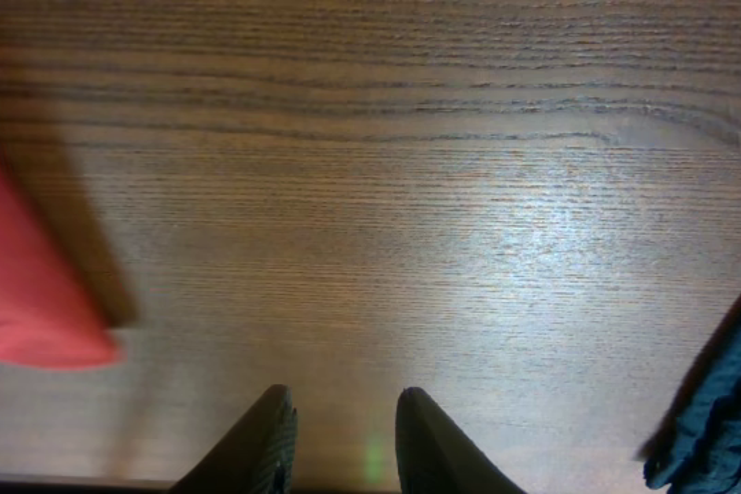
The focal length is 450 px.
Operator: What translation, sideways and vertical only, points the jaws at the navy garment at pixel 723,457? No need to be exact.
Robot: right: 218 millimeters, down: 145 millimeters
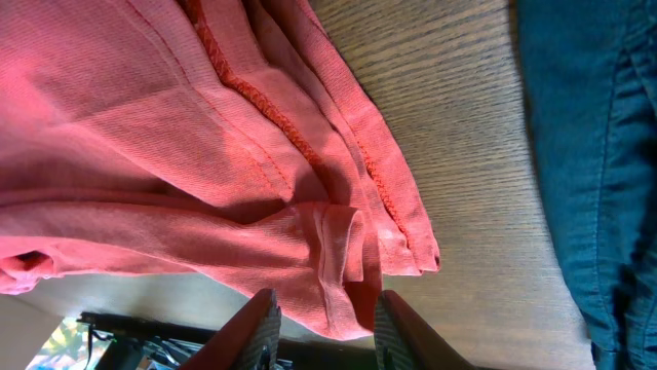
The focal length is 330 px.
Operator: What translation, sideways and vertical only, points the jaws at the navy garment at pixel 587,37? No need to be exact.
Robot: right: 59 millimeters, up: 70 millimeters
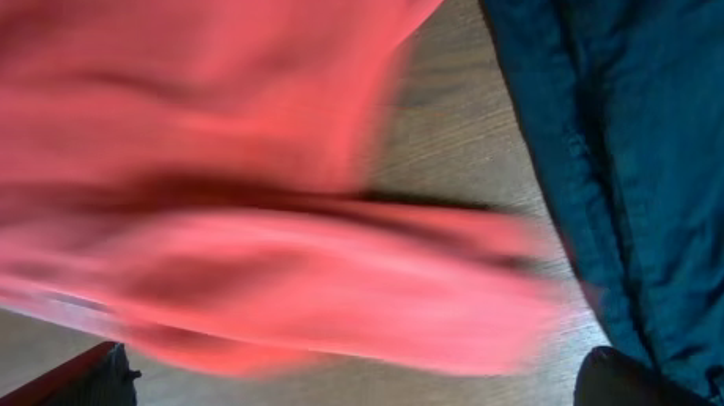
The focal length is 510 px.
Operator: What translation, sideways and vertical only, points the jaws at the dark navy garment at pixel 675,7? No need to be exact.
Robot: right: 154 millimeters, up: 48 millimeters
